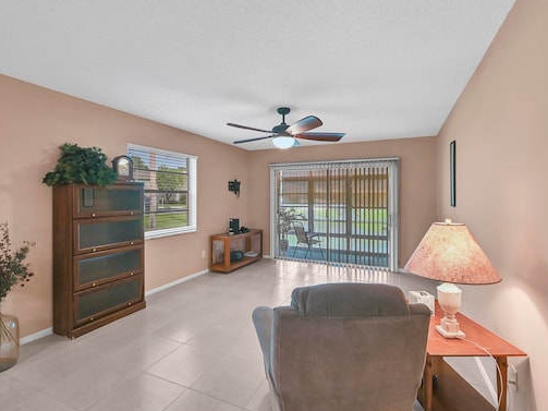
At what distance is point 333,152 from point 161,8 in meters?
4.43

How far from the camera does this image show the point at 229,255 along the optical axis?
16.4ft

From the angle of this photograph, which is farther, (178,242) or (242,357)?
(178,242)

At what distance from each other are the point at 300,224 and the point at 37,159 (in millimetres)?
4628

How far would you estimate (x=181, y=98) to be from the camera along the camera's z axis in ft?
9.92

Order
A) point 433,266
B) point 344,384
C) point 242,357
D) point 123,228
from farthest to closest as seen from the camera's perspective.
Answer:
point 123,228 > point 242,357 > point 433,266 > point 344,384

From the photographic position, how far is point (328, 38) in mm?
1899

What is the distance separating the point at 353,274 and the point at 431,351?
12.0 ft

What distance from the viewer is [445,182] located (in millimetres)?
3944

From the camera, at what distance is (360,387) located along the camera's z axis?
1226 mm

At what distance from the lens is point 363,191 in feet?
17.8

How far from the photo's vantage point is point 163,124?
4.08m

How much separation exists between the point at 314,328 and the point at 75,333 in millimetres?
2736

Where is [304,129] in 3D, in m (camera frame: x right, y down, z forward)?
(0.34, -0.86, 3.02)

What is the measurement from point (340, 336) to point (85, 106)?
356 cm

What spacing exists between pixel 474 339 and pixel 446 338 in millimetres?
146

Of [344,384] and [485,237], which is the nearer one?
[344,384]

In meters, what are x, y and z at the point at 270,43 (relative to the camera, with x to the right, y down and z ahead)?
(-0.02, -1.19, 1.95)

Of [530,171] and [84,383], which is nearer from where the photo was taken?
[530,171]

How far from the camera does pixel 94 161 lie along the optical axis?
9.04 feet

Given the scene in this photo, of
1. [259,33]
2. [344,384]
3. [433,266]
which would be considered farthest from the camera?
[259,33]

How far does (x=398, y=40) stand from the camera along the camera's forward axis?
194cm

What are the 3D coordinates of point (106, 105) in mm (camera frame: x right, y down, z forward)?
(-2046, -1225, 3261)
